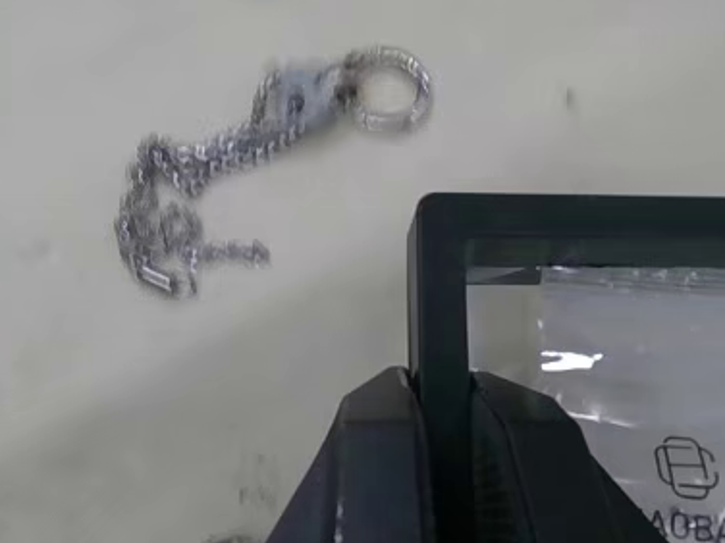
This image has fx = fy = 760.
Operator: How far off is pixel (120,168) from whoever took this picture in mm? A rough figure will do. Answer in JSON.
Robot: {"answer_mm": 155}
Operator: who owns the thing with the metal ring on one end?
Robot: Can't tell who owns it from the photo.
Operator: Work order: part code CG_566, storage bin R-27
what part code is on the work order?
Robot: The part code is CG_566.
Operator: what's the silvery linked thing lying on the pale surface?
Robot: a metal chain with a ring
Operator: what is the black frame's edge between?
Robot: The black frame's edge is between the two dark gripper fingers.
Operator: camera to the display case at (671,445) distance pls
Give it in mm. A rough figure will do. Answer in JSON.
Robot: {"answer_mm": 94}
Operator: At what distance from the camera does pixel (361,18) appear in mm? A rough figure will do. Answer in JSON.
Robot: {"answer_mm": 169}
